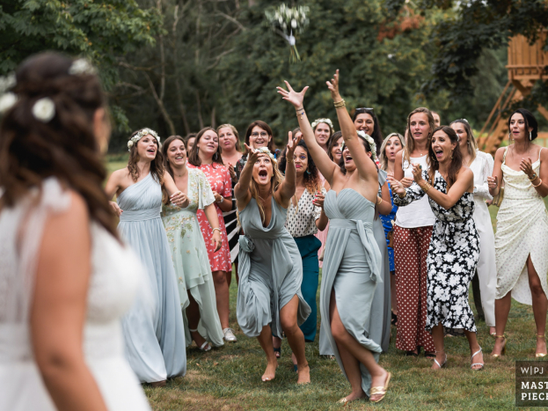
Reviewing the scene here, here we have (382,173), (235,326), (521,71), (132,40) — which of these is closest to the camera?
(382,173)

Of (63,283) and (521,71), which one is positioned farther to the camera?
(521,71)

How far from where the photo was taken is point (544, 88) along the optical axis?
2218cm

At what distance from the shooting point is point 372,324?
596 cm

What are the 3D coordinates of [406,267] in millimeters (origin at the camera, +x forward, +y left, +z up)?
(6995, -1444, -669)

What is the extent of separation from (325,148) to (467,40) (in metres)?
14.0

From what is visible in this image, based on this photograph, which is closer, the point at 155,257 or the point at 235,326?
the point at 155,257

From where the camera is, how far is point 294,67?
29533 millimetres

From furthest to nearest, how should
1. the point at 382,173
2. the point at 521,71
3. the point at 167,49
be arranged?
1. the point at 167,49
2. the point at 521,71
3. the point at 382,173

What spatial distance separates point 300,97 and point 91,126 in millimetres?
3945

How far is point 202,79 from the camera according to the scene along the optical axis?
140ft

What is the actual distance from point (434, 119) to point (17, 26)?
37.1ft

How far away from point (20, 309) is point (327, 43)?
2871cm

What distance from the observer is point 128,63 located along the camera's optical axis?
41356 millimetres

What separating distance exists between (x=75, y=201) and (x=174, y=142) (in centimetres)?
554

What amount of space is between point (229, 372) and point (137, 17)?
14706 mm

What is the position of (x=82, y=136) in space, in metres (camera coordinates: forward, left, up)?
(1.71, 0.51, 0.18)

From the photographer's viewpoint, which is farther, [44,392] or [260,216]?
[260,216]

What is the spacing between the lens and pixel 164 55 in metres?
41.9

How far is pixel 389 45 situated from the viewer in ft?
95.6

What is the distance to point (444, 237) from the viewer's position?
6.23 m

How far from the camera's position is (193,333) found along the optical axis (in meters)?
7.35

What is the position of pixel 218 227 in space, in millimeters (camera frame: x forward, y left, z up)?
(6952, 599, -238)
